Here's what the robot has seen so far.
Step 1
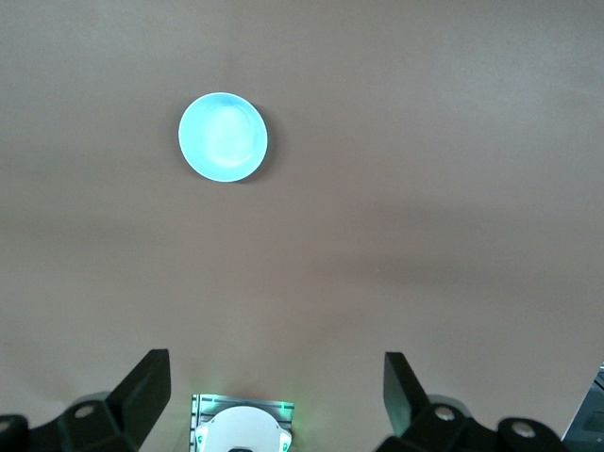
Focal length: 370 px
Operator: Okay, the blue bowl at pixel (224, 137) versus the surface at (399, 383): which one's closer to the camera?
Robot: The surface at (399, 383)
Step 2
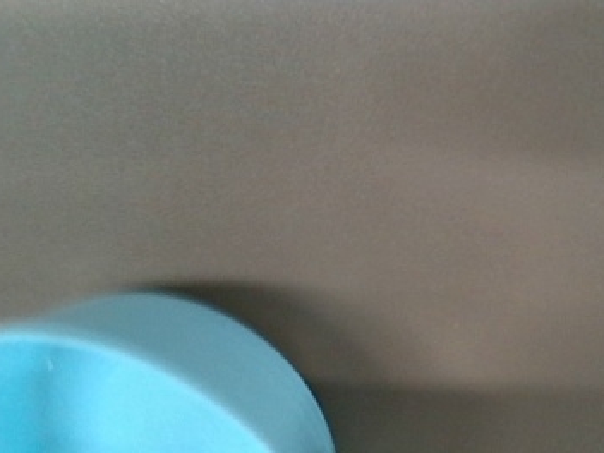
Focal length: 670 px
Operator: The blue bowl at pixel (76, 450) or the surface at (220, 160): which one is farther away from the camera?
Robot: The blue bowl at pixel (76, 450)
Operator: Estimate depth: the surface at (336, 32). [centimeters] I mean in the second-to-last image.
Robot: ~49.7 cm
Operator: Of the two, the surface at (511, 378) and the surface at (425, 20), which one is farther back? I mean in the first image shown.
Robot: The surface at (511, 378)
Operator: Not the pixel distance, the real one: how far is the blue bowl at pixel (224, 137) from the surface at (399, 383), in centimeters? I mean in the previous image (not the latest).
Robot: ~47.8 cm
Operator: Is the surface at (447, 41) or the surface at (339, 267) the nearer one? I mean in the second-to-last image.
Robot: The surface at (447, 41)
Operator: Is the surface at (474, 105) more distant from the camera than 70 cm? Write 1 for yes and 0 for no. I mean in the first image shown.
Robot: 0
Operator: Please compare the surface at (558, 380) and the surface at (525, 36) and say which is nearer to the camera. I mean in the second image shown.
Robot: The surface at (525, 36)
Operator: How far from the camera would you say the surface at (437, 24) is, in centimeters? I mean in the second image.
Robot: ~13.7 cm
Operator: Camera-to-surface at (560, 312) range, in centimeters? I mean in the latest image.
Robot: ~15.0 cm
